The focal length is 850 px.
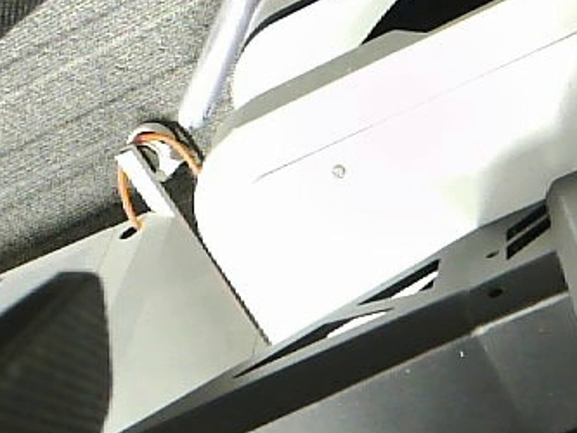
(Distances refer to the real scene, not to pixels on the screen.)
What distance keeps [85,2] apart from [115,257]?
11.06 inches

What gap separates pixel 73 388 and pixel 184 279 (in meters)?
0.720

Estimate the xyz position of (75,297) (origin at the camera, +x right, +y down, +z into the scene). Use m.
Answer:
(-0.026, 0.010, 0.112)

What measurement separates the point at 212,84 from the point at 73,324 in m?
0.819

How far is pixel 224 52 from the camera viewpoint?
35.30 inches

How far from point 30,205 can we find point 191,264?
305 mm

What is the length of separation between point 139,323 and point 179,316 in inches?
1.63

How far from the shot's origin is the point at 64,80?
0.977m

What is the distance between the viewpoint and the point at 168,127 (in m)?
0.967

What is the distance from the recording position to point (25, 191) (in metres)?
1.053

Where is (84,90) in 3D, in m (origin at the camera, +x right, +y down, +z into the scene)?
(-0.228, -0.142, 0.982)

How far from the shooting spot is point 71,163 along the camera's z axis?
3.389ft

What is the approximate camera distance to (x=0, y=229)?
1078 mm

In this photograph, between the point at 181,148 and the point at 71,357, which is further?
the point at 181,148

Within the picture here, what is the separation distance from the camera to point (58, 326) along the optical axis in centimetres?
10.7

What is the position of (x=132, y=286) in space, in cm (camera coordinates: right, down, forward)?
(-13.5, 6.0, 78.8)

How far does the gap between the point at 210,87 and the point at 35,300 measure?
0.820m

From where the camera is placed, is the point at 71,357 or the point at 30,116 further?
the point at 30,116

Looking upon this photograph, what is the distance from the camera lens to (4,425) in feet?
0.317

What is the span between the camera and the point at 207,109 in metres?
0.935
